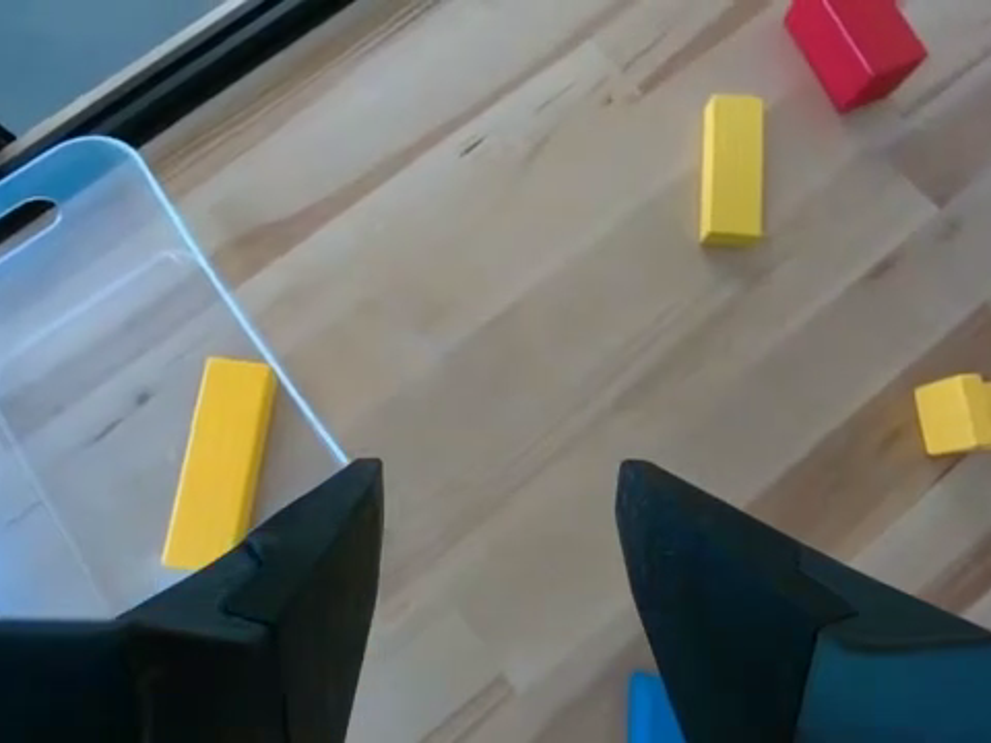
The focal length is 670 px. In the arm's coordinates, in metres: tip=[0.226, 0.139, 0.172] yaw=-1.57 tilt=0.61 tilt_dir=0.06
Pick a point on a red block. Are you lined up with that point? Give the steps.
Red block: at (855, 40)
Where the gripper would land, going straight down: (493, 532)
Gap right in the image: about 0.172 m
Gap up in the image: about 0.223 m
Image right, in the arm's axes = (cos(yaw), sin(yaw)) = (cos(-1.57), sin(-1.57)) = (0.001, -1.000)
Image up, in the arm's axes = (-sin(yaw), cos(yaw)) = (1.000, 0.001)
Move = gap right * image right + gap up * image up = 0.172 * (0.001, -1.000) + 0.223 * (1.000, 0.001) = (0.223, -0.172) m
Target = tip + move = (0.226, 0.139) + (0.223, -0.172) = (0.449, -0.033) m
Length of the move = sqrt(0.223^2 + (-0.172)^2) = 0.282 m
Lined up (within 0.02 m)? 0.282 >= 0.02, so no
